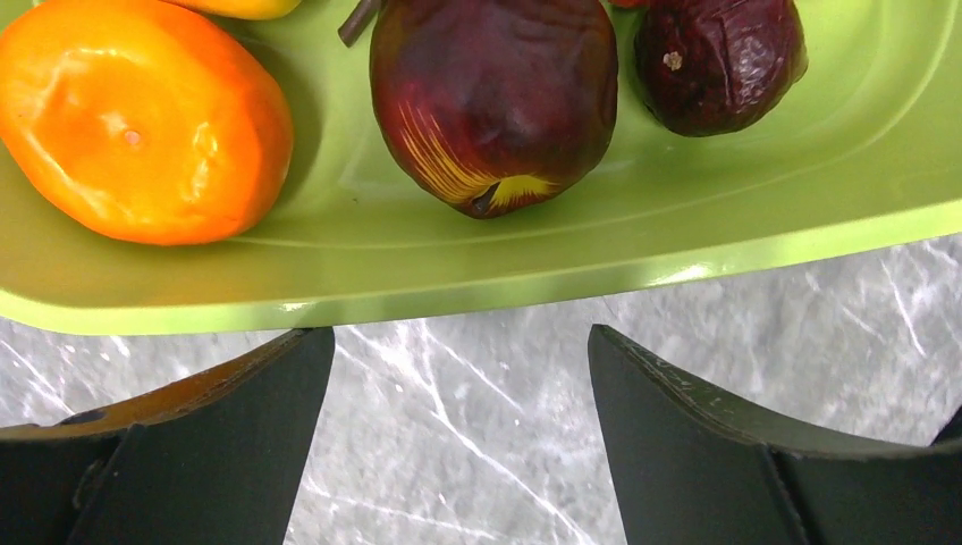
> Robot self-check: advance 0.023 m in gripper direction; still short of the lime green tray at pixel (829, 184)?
Yes
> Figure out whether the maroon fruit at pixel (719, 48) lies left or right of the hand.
Right
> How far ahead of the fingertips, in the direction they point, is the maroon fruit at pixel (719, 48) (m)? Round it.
0.07 m
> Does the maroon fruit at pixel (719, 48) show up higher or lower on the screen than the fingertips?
Higher
